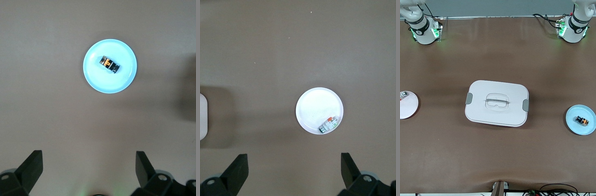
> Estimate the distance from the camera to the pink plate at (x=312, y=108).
62.5 centimetres.
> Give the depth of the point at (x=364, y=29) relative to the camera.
59.3 centimetres.
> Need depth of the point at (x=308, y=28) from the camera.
60.9 centimetres.
